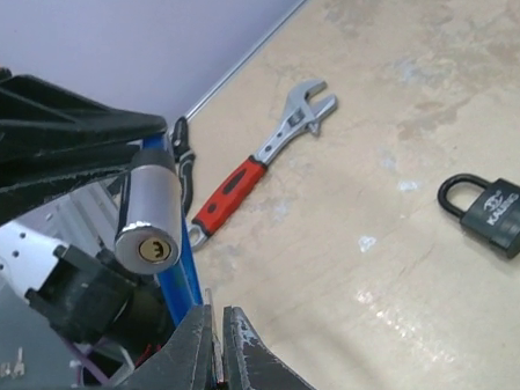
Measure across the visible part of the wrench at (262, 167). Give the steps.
Physical span: about 23.5 cm
Edges: (208, 238), (326, 84)
Apparent span = sqrt((326 - 208)^2 + (238 - 84)^2) = 194 px
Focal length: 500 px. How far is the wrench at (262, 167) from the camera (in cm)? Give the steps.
Depth = focal length * physical span / apparent span = 500 * 23.5 / 194 = 60.6 cm
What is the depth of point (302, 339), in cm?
47.3
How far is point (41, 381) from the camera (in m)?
0.615
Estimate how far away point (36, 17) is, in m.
0.604
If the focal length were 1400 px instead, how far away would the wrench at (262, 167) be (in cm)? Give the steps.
Depth = focal length * physical span / apparent span = 1400 * 23.5 / 194 = 169.6 cm
